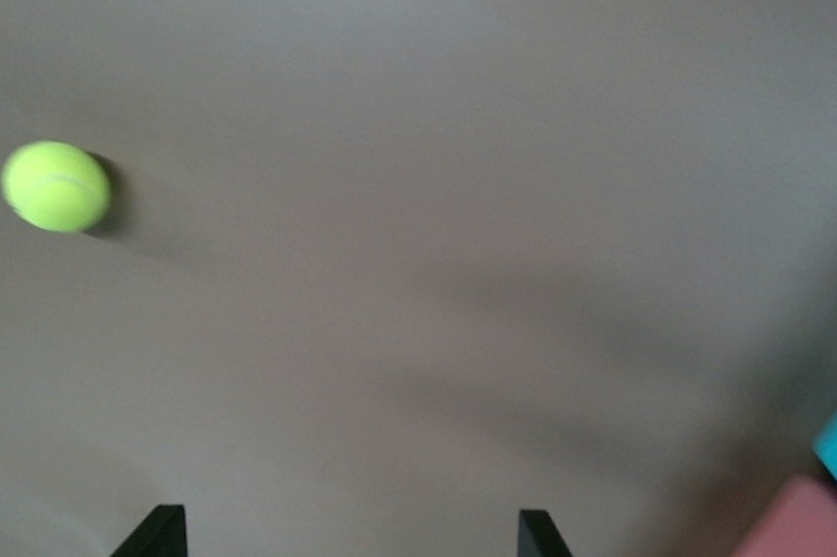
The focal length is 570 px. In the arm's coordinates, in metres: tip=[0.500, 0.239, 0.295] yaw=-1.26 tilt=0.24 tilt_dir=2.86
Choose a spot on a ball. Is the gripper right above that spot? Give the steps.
Ball: pixel (54, 184)
Where the gripper would land: (428, 274)
Offset right in the image ≈ -0.255 m
Offset up in the image ≈ 0.073 m
Image right, in the arm's axes = (cos(yaw), sin(yaw)) = (cos(-1.26), sin(-1.26)) = (0.306, -0.952)
Image up, in the arm's axes = (-sin(yaw), cos(yaw)) = (0.952, 0.306)
Move = offset right × image right + offset up × image up = -0.255 × (0.306, -0.952) + 0.073 × (0.952, 0.306) = (-0.009, 0.265) m
New position = tip + move = (0.500, 0.239) + (-0.009, 0.265) = (0.491, 0.504) m
Distance to move = √((-0.009)² + 0.265²) = 0.265 m
Lined up (within 0.02 m)? 0.265 ≥ 0.02, so no
